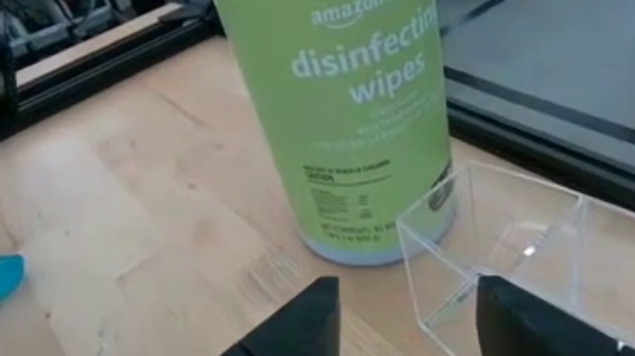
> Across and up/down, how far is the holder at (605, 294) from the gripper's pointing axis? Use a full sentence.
The in-plane displacement from the gripper axis to the holder at (605, 294) amounts to 4.8 inches to the right and 3.6 inches down.
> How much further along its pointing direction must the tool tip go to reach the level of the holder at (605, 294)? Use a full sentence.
Only counting the approach direction, the holder at (605, 294) is forward of the fingertip plane by 6.2 inches.
